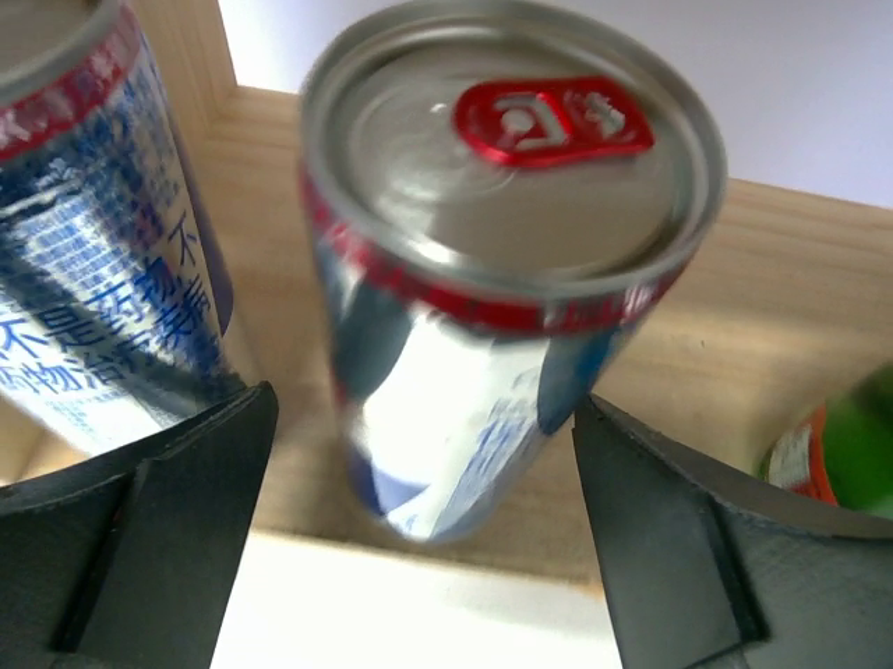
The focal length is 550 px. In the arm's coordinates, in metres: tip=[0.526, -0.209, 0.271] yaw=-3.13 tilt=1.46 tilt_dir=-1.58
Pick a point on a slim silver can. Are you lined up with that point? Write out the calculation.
Slim silver can: at (509, 279)
Spot straight below the gripper: (422, 402)
Error right in the image ≈ 0.001 m
Error up in the image ≈ -0.029 m (measured parallel to the ground, though from here the point appears above the landing spot)
Image right, in the arm's axes = (cos(yaw), sin(yaw)) = (cos(-3.13), sin(-3.13)) = (-1.000, -0.012)
Image up, in the arm's axes = (-sin(yaw), cos(yaw)) = (0.012, -1.000)
Move = error right × image right + error up × image up = 0.001 × (-1.000, -0.012) + (-0.029) × (0.012, -1.000) = (-0.001, 0.029) m
Target = tip + move = (0.526, -0.209) + (-0.001, 0.029) = (0.525, -0.180) m
Length of the move = √((-0.001)² + 0.029²) = 0.029 m
Lined up (within 0.02 m)? 0.029 ≥ 0.02, so no
